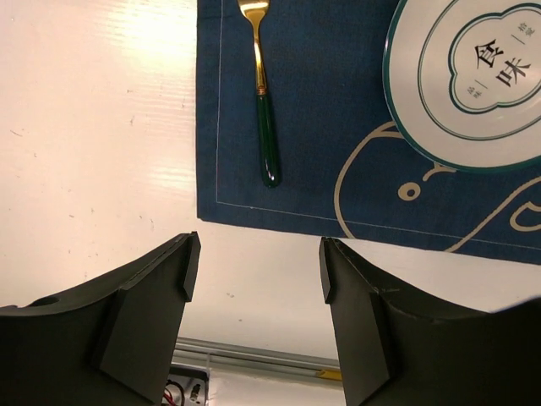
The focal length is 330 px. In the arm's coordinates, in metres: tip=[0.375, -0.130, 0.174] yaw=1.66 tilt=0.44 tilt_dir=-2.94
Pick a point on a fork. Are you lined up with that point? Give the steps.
Fork: at (271, 172)
Where the gripper would land: (274, 148)
Error right in the picture: about -0.003 m
Error up in the picture: about -0.022 m
Picture right, in the arm's axes = (cos(yaw), sin(yaw)) = (cos(1.66), sin(1.66)) = (-0.089, 0.996)
Picture up, in the arm's axes = (-sin(yaw), cos(yaw)) = (-0.996, -0.089)
Move = error right * picture right + error up * picture up = -0.003 * (-0.089, 0.996) + (-0.022) * (-0.996, -0.089) = (0.022, -0.001) m
New position = tip + move = (0.375, -0.130) + (0.022, -0.001) = (0.397, -0.131) m
Distance to move = sqrt(0.022^2 + (-0.001)^2) = 0.022 m
Lined up (within 0.02 m)? 0.022 >= 0.02, so no
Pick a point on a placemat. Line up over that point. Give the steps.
Placemat: at (356, 182)
Where the gripper would land: (274, 148)
Error right in the picture: about 0.074 m
Error up in the picture: about -0.030 m
Picture right, in the arm's axes = (cos(yaw), sin(yaw)) = (cos(1.66), sin(1.66)) = (-0.089, 0.996)
Picture up, in the arm's axes = (-sin(yaw), cos(yaw)) = (-0.996, -0.089)
Move = error right * picture right + error up * picture up = 0.074 * (-0.089, 0.996) + (-0.030) * (-0.996, -0.089) = (0.023, 0.076) m
New position = tip + move = (0.375, -0.130) + (0.023, 0.076) = (0.398, -0.054) m
Distance to move = sqrt(0.023^2 + 0.076^2) = 0.079 m
Lined up before moving (within 0.02 m)? 0.079 >= 0.02, so no
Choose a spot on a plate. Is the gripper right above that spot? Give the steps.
Plate: at (462, 58)
Where the gripper would land: (274, 148)
Error right in the picture: about 0.140 m
Error up in the picture: about 0.075 m
Picture right, in the arm's axes = (cos(yaw), sin(yaw)) = (cos(1.66), sin(1.66)) = (-0.089, 0.996)
Picture up, in the arm's axes = (-sin(yaw), cos(yaw)) = (-0.996, -0.089)
Move = error right * picture right + error up * picture up = 0.140 * (-0.089, 0.996) + 0.075 * (-0.996, -0.089) = (-0.087, 0.133) m
New position = tip + move = (0.375, -0.130) + (-0.087, 0.133) = (0.288, 0.003) m
Distance to move = sqrt((-0.087)^2 + 0.133^2) = 0.159 m
Lined up (within 0.02 m)? 0.159 >= 0.02, so no
